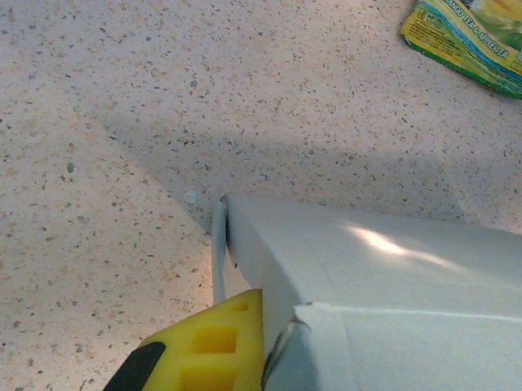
Question: How far should you strafe to line up with the white cardboard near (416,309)?
A) 0.027 m right
B) 0.027 m left
Answer: A

